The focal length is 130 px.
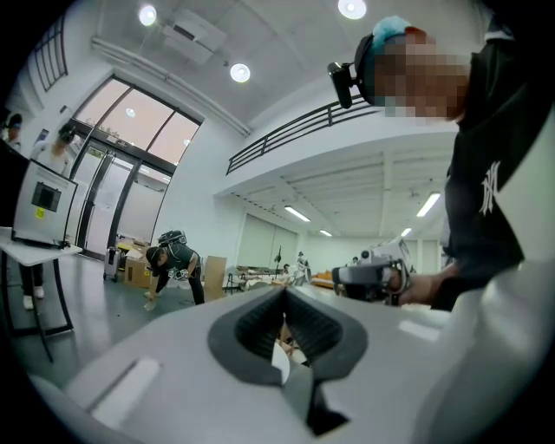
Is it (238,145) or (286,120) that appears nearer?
(286,120)

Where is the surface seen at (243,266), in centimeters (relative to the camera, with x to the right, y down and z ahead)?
(-136.8, 160.0, 440.4)

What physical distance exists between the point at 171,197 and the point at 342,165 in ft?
12.665

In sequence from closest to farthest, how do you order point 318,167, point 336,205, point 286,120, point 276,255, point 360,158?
1. point 360,158
2. point 318,167
3. point 286,120
4. point 336,205
5. point 276,255

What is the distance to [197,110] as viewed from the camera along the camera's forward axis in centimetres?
283.8

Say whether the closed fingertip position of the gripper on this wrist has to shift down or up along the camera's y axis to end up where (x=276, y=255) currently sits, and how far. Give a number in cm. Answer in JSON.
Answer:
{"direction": "down", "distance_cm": 146.9}

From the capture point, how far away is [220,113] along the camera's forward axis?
324.2 centimetres

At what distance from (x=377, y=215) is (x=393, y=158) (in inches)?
113.51

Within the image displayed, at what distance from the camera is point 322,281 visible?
5944 millimetres

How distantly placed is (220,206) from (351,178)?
11.621 feet

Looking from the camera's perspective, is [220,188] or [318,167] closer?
[318,167]

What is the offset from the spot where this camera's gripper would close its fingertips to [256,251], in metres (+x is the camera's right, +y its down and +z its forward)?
(-0.989, 1.110, 4.783)

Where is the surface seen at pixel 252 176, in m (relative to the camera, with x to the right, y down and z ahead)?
(-0.552, -0.862, 2.383)

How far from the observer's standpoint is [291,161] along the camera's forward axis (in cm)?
182.5

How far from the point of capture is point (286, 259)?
249.77 inches

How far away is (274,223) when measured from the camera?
5647mm

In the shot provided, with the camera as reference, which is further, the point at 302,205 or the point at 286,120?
the point at 302,205

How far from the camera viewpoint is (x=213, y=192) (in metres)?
3.548

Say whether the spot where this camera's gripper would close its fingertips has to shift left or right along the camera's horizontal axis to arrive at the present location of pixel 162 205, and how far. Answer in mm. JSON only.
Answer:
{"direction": "left", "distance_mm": 2897}

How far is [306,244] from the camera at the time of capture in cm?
718.7

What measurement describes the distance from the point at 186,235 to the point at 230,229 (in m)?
1.336

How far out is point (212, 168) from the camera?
3.490 metres

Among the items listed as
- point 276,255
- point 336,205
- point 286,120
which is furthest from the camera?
point 276,255

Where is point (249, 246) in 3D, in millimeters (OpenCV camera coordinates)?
(-1188, 919, 4657)

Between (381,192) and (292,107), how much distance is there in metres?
3.267

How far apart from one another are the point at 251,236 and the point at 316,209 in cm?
248.9

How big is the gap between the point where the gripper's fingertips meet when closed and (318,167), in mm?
2387
